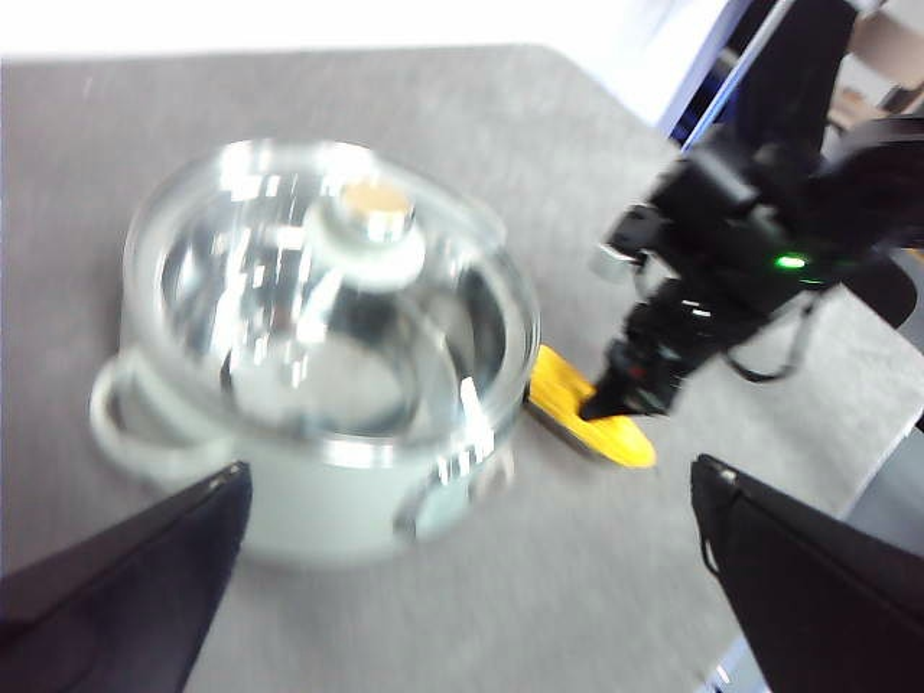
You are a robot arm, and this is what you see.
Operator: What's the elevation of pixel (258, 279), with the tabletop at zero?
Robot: About 6.9 cm
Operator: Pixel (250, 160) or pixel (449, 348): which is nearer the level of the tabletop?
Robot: Pixel (449, 348)
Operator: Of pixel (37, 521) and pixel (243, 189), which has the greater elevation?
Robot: Pixel (243, 189)
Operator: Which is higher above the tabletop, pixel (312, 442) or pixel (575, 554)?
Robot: Pixel (312, 442)
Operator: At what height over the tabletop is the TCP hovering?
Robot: About 29.7 cm
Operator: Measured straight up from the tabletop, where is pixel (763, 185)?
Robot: About 26.0 cm
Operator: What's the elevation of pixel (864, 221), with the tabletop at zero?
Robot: About 27.2 cm
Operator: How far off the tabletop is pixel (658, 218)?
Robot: About 21.4 cm
